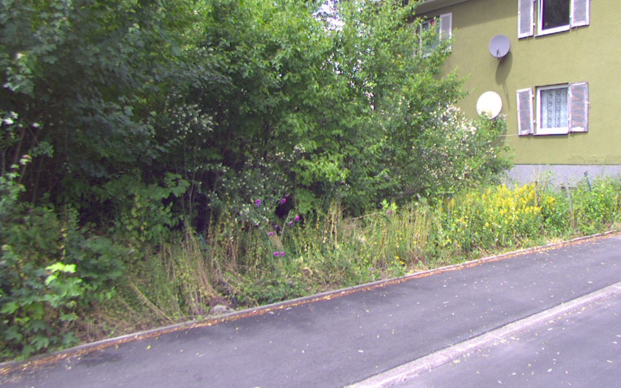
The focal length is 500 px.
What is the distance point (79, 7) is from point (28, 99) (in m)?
1.14

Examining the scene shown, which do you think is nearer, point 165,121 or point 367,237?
point 165,121

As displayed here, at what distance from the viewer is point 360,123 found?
25.3ft

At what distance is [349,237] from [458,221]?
2.15 meters

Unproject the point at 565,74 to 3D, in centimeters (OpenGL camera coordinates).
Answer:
(702, 315, -1345)

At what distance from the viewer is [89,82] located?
4.81m

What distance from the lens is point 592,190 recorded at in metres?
10.6

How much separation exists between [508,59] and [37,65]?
13.8 m

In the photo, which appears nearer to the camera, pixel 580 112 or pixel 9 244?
pixel 9 244

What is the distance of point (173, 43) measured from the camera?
639cm

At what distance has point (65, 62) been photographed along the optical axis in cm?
410

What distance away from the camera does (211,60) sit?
554cm

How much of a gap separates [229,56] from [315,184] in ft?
7.32

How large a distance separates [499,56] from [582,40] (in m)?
2.41

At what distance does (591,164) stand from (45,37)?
43.4 ft

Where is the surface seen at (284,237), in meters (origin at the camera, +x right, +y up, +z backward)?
(-0.36, -0.59, -7.13)

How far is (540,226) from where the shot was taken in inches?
359

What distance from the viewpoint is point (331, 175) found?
23.5 ft

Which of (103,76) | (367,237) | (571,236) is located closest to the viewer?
(103,76)

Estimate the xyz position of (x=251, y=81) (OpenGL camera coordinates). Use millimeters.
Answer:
(-787, 1457, -6711)

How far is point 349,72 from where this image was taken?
719cm

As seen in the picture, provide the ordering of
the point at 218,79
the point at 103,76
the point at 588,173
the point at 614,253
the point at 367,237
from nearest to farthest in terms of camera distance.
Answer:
the point at 103,76, the point at 218,79, the point at 367,237, the point at 614,253, the point at 588,173

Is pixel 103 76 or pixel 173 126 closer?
pixel 103 76
